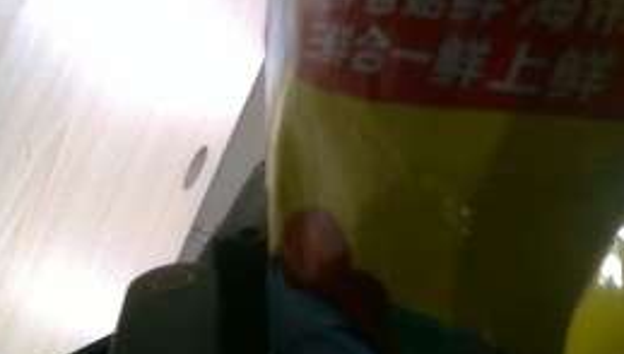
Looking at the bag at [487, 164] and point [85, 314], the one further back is point [85, 314].
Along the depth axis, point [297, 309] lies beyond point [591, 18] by 0.02 m.
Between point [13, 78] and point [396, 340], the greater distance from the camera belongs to point [13, 78].
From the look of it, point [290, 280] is 0.07 m from the camera.
